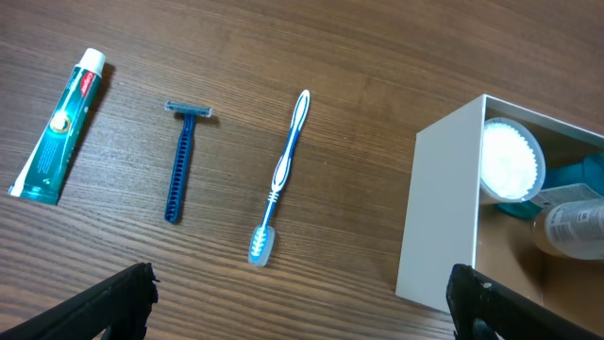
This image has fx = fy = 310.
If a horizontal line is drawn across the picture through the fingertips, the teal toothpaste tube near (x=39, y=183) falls above it.
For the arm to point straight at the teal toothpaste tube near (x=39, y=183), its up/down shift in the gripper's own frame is 5.1 cm down.
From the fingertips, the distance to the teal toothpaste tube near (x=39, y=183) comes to 27.7 cm.
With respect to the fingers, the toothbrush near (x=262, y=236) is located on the left.
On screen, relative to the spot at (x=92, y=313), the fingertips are higher.
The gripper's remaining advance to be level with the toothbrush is 15.1 cm.
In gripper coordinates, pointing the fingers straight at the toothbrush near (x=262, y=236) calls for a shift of 3.5 cm left and 10.2 cm down.
